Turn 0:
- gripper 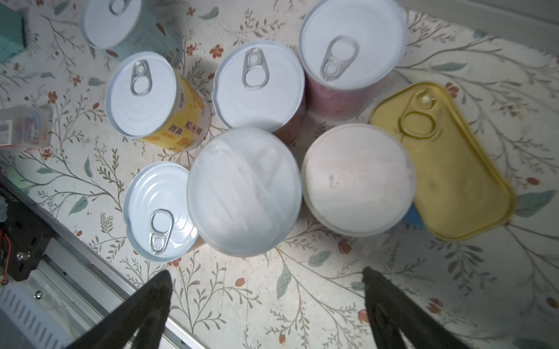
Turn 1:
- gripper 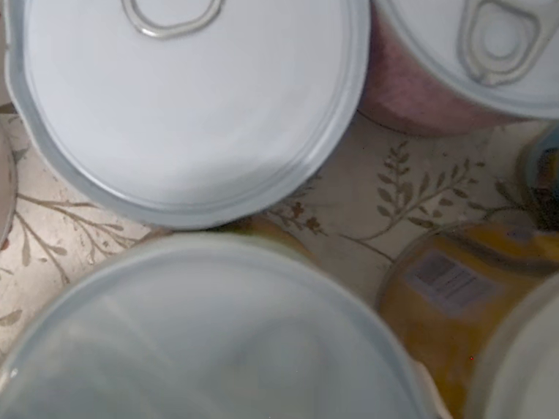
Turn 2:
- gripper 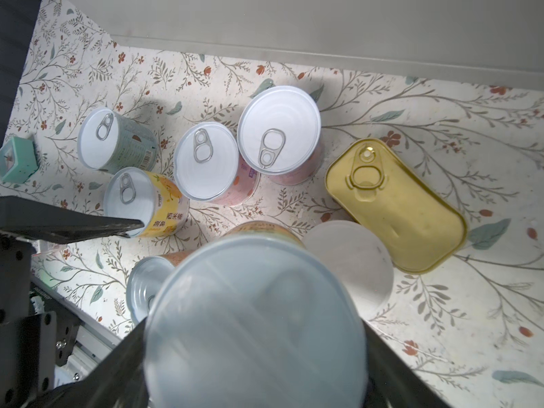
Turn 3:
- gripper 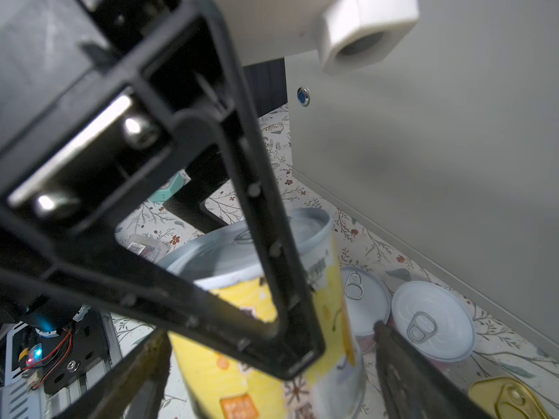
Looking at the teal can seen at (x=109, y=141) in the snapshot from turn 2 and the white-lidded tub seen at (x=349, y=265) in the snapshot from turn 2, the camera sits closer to the white-lidded tub.
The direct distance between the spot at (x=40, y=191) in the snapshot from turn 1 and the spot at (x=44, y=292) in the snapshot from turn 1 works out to 1.2 in.
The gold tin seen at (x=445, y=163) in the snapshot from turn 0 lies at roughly 5.2 in from the camera.
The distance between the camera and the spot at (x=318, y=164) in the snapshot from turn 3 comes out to 16.6 in.
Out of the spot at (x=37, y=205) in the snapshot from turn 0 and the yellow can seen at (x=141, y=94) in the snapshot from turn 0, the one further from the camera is the spot at (x=37, y=205) in the snapshot from turn 0.
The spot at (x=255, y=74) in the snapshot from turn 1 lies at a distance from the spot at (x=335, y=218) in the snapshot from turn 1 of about 2.9 in.
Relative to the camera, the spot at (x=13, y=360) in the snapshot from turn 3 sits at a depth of 12.4 in.
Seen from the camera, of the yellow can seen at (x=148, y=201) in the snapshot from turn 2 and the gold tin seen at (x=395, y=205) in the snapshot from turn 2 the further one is the yellow can.
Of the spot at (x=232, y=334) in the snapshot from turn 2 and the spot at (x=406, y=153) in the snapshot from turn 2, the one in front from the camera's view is the spot at (x=232, y=334) in the snapshot from turn 2.
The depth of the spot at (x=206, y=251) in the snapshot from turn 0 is 8.3 in.
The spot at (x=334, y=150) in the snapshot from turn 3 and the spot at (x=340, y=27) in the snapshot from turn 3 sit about 11.8 in from each other.
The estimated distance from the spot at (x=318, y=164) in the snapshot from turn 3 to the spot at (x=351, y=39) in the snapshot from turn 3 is 13.4 in.
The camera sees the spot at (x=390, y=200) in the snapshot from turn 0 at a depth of 4.5 in.
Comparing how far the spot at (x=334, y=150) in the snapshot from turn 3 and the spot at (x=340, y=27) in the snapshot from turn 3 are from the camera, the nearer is the spot at (x=340, y=27) in the snapshot from turn 3.
